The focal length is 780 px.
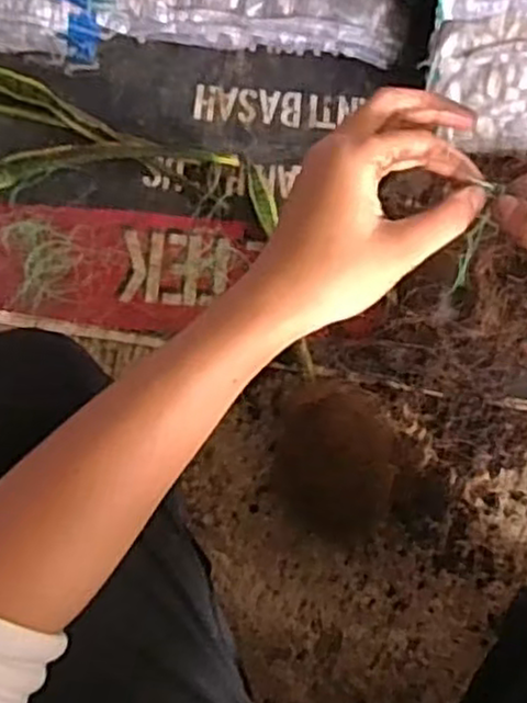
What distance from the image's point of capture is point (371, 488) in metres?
0.74

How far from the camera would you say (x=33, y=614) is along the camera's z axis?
1.112 feet

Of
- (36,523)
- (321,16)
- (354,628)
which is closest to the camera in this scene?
(36,523)

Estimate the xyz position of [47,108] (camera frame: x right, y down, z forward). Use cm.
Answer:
(-21.8, -25.0, 86.1)

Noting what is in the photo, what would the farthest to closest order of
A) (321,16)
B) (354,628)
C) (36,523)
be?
(321,16), (354,628), (36,523)

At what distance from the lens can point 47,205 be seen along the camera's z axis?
861 millimetres

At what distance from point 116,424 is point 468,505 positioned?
507mm

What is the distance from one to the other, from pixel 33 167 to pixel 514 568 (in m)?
0.65

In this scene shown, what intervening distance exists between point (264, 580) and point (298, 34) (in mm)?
581

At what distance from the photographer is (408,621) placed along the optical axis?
735 mm

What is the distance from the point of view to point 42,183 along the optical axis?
86.8 centimetres

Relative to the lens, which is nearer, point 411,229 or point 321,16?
point 411,229

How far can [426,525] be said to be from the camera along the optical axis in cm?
75.9

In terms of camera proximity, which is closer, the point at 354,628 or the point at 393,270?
the point at 393,270

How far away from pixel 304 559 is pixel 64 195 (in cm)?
45.6

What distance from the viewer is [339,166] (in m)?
0.35

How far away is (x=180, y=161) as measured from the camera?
0.86 m

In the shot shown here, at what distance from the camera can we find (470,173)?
14.35 inches

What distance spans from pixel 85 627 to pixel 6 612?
11.8 cm

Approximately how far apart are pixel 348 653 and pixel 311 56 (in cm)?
64.7

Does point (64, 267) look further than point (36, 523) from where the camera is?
Yes

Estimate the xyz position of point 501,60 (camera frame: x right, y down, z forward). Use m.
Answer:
(0.229, -0.277, 0.739)

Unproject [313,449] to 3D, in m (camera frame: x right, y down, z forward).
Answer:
(0.049, 0.094, 0.739)
